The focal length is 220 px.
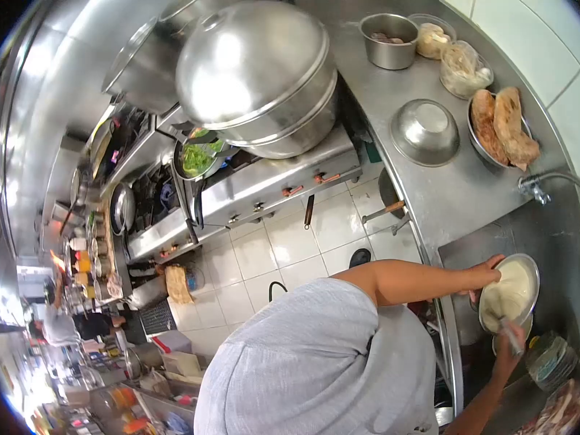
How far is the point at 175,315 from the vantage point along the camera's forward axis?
172.4cm

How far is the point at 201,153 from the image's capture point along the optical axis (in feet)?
2.563

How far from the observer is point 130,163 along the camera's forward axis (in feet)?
3.067

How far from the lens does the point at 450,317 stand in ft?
1.159

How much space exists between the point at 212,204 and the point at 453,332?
2.920ft

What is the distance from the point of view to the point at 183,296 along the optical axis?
1.363 meters

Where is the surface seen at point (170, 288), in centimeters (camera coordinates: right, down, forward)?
(-91.3, 53.2, 146.3)

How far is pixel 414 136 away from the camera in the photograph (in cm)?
37.8

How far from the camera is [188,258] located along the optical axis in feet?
5.491

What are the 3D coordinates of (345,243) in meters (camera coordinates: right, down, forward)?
(0.334, 0.159, 1.310)

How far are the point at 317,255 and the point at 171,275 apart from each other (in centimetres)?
109.6

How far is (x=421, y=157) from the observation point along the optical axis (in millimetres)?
399

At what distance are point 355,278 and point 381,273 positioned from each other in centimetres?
4.3

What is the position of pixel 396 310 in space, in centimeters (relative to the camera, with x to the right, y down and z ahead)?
(19.1, 16.9, 34.7)

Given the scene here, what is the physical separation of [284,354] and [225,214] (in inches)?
35.33

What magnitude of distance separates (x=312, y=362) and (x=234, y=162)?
0.724 m

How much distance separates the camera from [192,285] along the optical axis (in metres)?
1.646

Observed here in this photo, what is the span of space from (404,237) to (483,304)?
0.850 m
